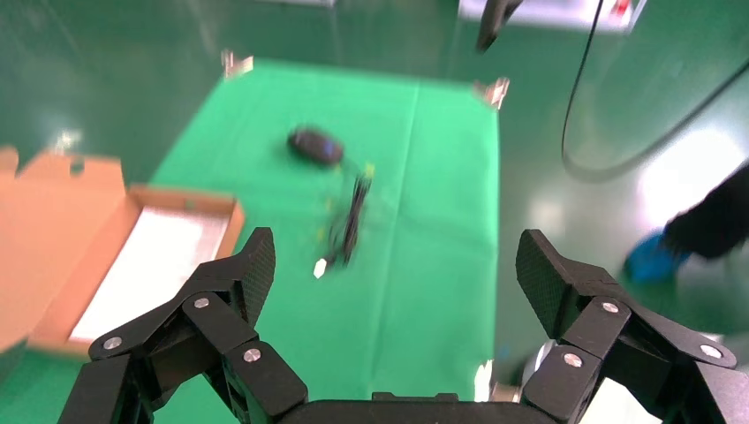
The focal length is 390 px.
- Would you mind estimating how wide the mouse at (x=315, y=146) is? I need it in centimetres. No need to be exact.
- Around 6 cm across.
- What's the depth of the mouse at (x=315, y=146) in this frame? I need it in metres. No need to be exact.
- Approximately 0.66 m.
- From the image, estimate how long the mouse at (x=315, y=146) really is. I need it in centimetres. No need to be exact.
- About 10 cm, I think.
